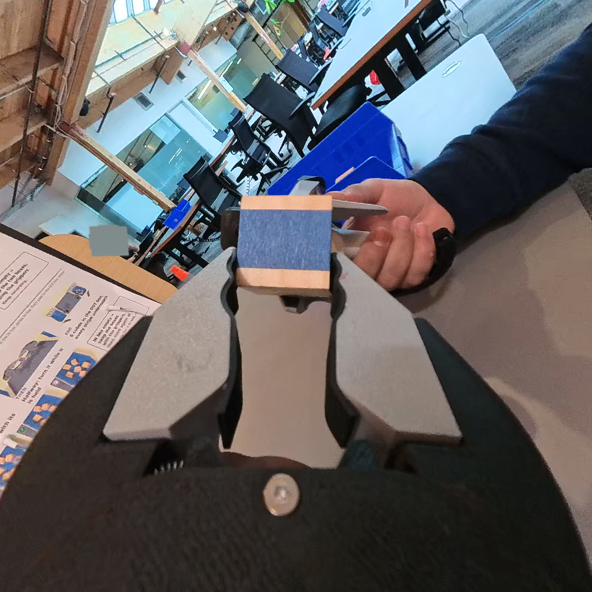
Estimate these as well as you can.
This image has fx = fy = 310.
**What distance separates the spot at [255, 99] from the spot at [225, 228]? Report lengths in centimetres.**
About 234.1 centimetres.

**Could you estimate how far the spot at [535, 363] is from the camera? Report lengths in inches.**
Approximately 8.5 inches.

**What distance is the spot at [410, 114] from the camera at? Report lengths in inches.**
Around 23.1 inches.

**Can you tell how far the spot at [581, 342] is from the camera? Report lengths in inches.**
Roughly 8.1 inches from the viewpoint.

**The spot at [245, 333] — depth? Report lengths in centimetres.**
Its depth is about 54.9 centimetres.

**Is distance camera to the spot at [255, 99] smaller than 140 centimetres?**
No.

